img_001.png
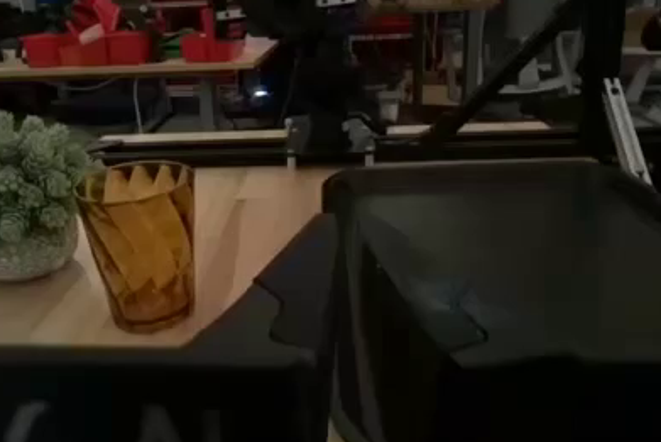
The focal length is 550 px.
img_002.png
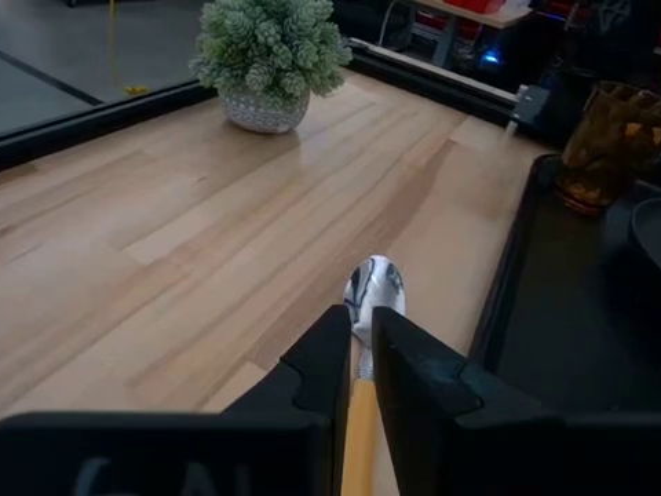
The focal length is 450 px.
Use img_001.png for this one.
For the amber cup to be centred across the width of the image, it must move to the right.
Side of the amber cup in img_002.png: right.
